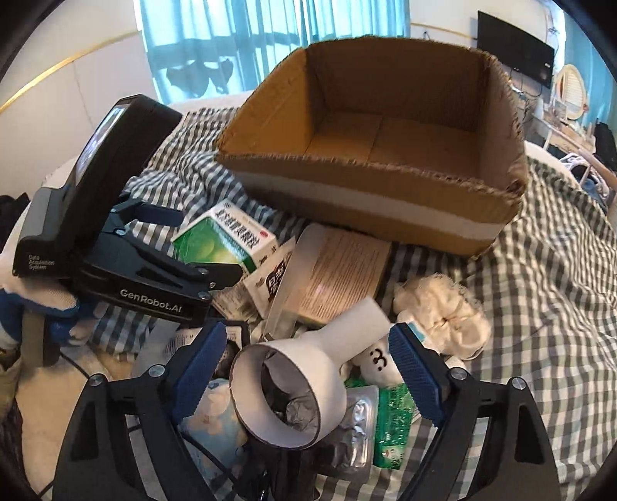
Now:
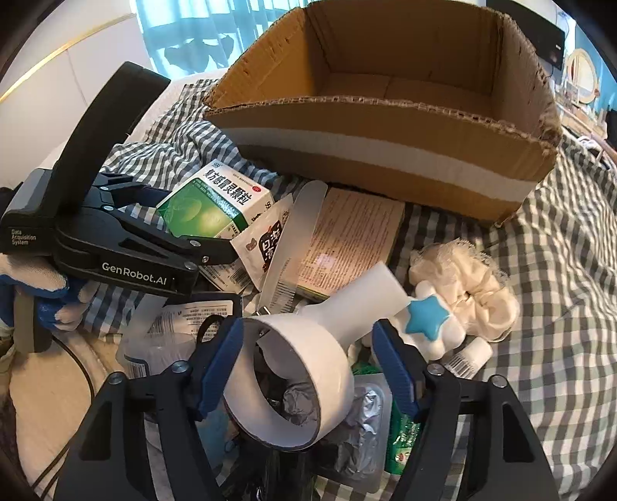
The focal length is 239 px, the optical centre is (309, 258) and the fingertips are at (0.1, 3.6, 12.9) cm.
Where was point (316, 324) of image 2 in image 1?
[315, 347]
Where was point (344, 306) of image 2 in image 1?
[338, 332]
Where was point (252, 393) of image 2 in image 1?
[259, 405]
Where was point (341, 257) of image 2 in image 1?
[335, 290]
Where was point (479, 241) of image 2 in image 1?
[457, 272]
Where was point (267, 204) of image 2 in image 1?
[272, 247]
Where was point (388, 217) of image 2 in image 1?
[377, 255]
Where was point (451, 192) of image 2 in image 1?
[431, 233]
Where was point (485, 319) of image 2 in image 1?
[459, 341]
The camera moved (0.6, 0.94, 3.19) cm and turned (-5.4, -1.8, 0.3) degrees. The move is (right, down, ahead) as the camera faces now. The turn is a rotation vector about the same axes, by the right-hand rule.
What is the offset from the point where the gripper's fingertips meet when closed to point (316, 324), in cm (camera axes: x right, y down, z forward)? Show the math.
In image 1: (315, 347)
Lens distortion: small
Without the rotation = (315, 347) rotated by (5.4, 1.8, -0.3) degrees = (323, 322)
Parallax in x = 323 - 316 = 7 px, too small to triangulate
Depth by eye ≈ 12.0 cm
Right of the camera = (x - centre x) · depth / focal length = (316 - 309) · 12.0 / 239 = 0.4 cm
Down from the camera = (y - centre y) · depth / focal length = (324 - 258) · 12.0 / 239 = 3.3 cm
From the fingertips = (right, down, depth) - fingertips = (0.4, 3.3, 12.0) - (0.1, 3.6, 12.9) = (0.3, -0.3, -0.9) cm
Between the fingers? yes
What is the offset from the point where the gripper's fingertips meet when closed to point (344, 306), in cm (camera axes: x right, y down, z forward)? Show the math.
In image 1: (338, 332)
Lens distortion: small
Without the rotation = (338, 332) rotated by (5.4, 1.8, -0.3) degrees = (345, 308)
Parallax in y = 308 - 306 = 2 px, too small to triangulate
Depth by eye ≈ 13.6 cm
Right of the camera = (x - centre x) · depth / focal length = (344 - 309) · 13.6 / 239 = 2.0 cm
Down from the camera = (y - centre y) · depth / focal length = (306 - 258) · 13.6 / 239 = 2.7 cm
From the fingertips = (right, down, depth) - fingertips = (2.0, 2.7, 13.6) - (0.1, 3.6, 12.9) = (1.9, -0.9, 0.7) cm
Between the fingers? maybe
